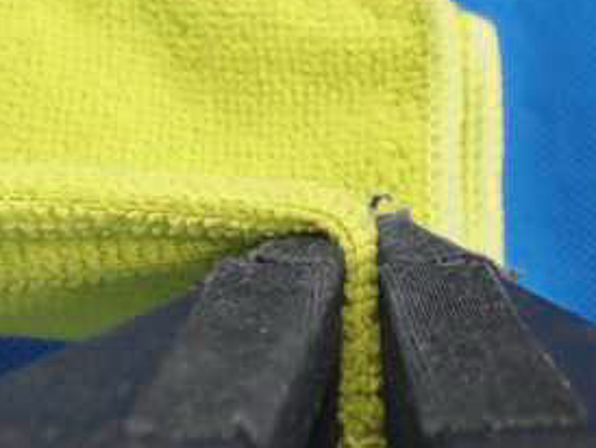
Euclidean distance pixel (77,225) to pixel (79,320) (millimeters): 18
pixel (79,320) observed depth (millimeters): 147
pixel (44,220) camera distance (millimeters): 132
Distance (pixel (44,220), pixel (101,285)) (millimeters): 11
